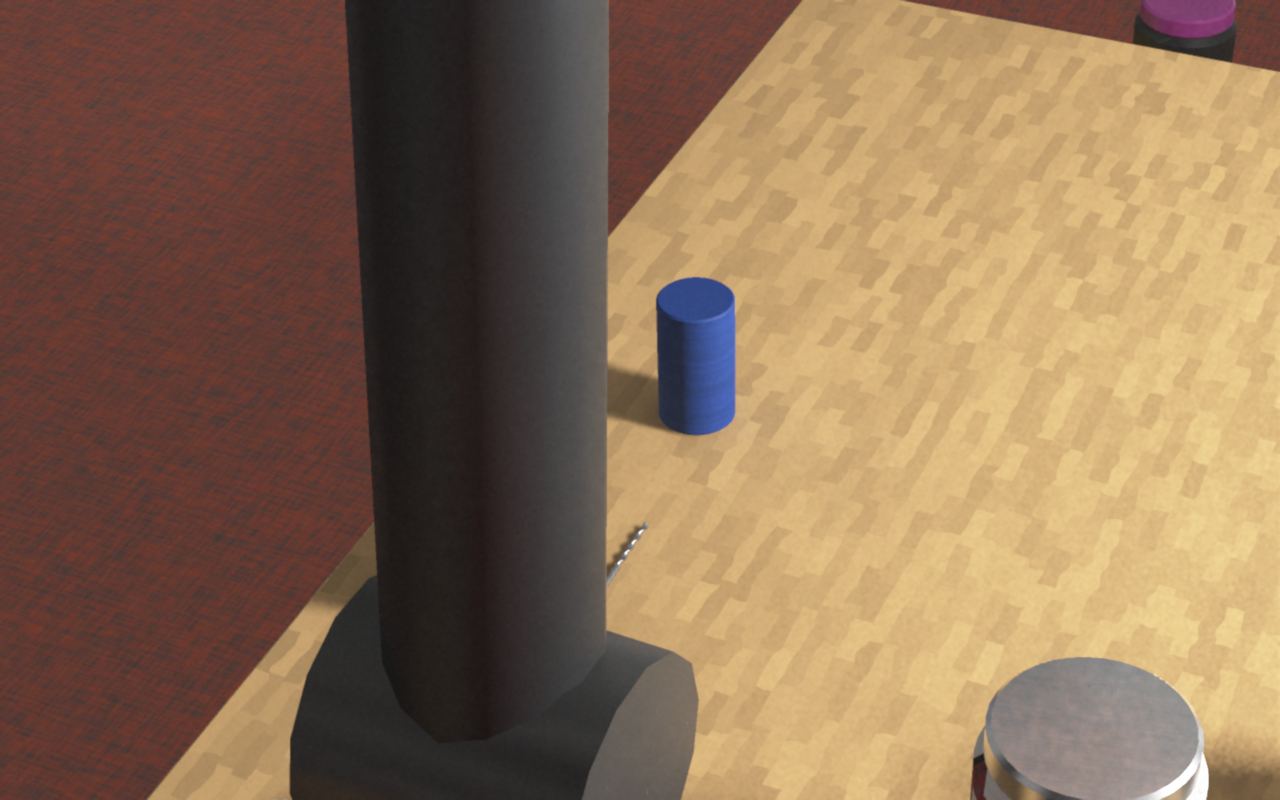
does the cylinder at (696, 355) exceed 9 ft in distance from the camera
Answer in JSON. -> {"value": false}
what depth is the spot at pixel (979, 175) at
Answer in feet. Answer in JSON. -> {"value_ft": 4.6}
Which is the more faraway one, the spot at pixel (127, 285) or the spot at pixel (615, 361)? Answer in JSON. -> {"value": "spot at pixel (127, 285)"}
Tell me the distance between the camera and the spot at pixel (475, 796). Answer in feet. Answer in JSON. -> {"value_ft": 2.9}
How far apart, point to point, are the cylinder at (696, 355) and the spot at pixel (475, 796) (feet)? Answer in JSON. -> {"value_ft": 1.2}
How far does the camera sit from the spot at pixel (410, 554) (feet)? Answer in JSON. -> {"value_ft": 2.8}
